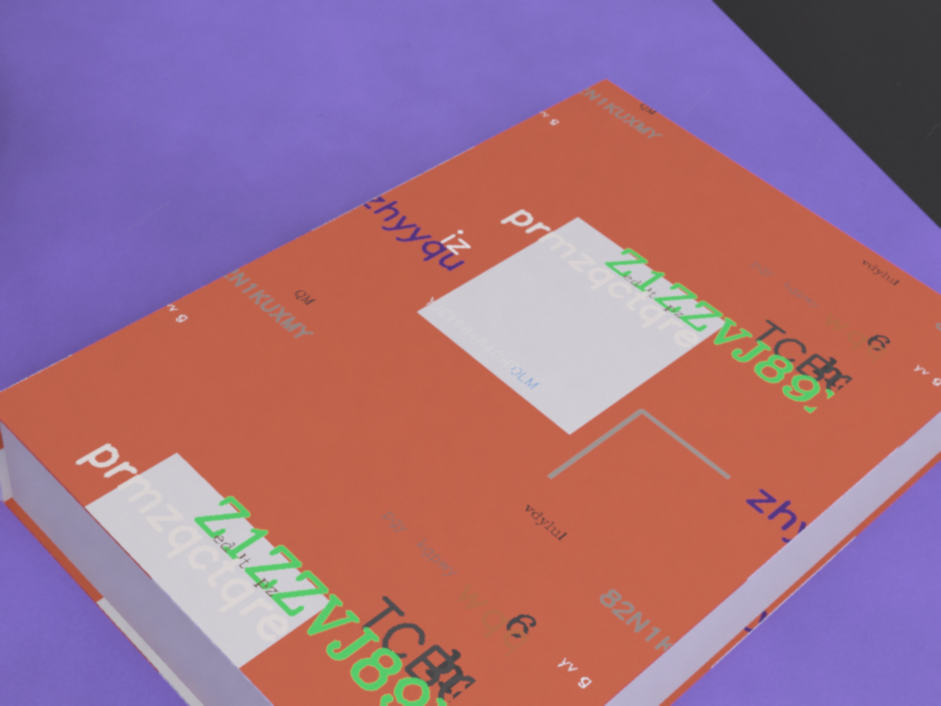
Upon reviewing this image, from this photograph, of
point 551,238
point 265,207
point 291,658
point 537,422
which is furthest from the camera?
point 265,207

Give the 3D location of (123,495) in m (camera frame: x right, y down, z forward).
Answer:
(-0.070, 0.029, 0.295)

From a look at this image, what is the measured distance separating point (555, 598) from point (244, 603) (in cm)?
6.1

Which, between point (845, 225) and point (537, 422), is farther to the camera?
point (845, 225)

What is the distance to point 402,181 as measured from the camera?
1.406 feet

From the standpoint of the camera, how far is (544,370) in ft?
1.092

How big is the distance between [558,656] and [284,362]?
0.093 m

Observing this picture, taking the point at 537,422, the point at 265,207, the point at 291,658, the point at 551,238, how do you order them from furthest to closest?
the point at 265,207
the point at 551,238
the point at 537,422
the point at 291,658

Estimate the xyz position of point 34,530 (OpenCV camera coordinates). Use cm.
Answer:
(-9.7, 4.0, 32.6)

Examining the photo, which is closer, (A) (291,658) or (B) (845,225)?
(A) (291,658)

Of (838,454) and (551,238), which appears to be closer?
(838,454)

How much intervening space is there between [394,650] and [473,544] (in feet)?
0.099

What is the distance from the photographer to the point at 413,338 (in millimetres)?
335

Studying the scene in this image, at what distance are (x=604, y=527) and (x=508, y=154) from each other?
124 millimetres

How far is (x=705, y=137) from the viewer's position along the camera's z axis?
461 millimetres

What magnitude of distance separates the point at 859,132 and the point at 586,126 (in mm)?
1278

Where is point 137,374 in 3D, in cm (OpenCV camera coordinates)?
(-7.2, 0.5, 31.8)

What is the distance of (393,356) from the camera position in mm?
331

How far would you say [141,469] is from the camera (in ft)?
0.984

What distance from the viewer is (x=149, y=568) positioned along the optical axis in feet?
0.929

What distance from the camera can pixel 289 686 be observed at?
10.56 inches

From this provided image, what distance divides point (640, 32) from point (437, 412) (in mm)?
227

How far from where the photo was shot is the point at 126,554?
0.959ft
